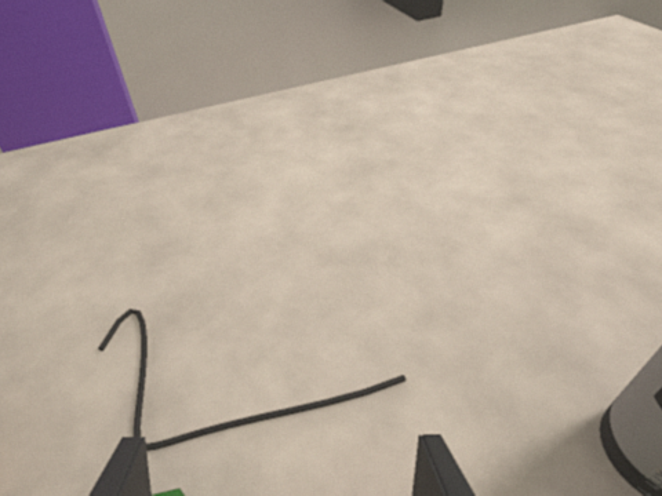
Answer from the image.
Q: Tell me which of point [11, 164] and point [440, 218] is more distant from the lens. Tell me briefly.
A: Point [11, 164] is more distant.
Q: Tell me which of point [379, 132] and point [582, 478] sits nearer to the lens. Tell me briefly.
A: Pretty sure it's point [582, 478].
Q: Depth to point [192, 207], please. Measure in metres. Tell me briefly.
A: 0.454 m.
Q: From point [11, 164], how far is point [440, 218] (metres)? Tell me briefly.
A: About 0.496 m, straight-line.
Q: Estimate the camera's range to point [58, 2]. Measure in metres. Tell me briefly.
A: 1.095 m, roughly.
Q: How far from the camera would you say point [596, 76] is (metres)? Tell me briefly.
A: I'd say 0.628 m.
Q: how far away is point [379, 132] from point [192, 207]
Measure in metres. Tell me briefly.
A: That's roughly 0.237 m.
